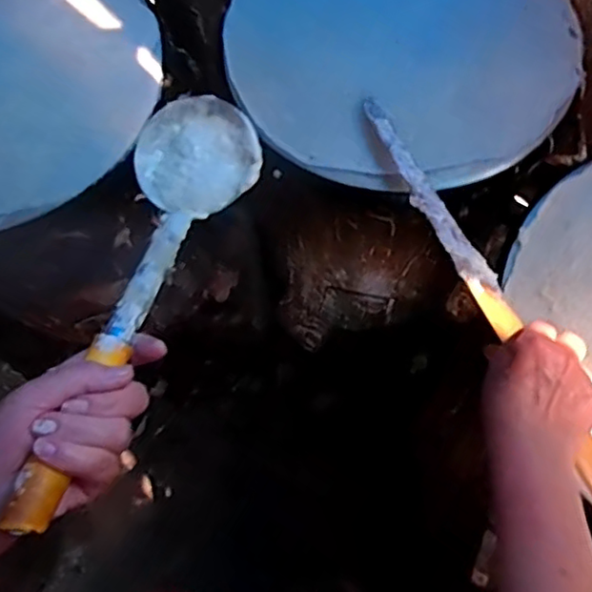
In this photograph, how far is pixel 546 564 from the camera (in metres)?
0.399

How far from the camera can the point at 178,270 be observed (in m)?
0.964

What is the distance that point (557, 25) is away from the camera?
68.4cm

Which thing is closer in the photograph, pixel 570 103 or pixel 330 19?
pixel 570 103

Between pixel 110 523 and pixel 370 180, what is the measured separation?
1021mm

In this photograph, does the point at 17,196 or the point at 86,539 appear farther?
the point at 86,539

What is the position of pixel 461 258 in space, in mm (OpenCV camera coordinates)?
(144, -33, 557)

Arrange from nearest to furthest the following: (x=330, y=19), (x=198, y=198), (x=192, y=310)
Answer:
(x=198, y=198) → (x=330, y=19) → (x=192, y=310)

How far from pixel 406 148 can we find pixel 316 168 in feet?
0.304

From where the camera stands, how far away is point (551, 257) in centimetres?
58.2

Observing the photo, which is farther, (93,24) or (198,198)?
(93,24)

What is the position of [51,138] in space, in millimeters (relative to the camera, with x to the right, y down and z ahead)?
(-247, -160, 650)

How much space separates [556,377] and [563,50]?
39.1cm

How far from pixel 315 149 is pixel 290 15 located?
0.608 feet

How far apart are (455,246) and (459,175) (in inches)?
3.80

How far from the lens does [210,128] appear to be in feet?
1.724

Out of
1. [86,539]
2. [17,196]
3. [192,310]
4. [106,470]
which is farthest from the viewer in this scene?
[86,539]

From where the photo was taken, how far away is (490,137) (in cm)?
63.6

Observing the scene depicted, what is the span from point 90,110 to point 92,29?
112mm

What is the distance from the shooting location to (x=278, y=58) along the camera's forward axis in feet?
2.265

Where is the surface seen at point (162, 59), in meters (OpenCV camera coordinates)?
(-0.146, -0.260, 0.695)

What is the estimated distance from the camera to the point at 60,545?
4.269ft

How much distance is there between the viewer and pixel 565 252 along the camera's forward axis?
0.583m
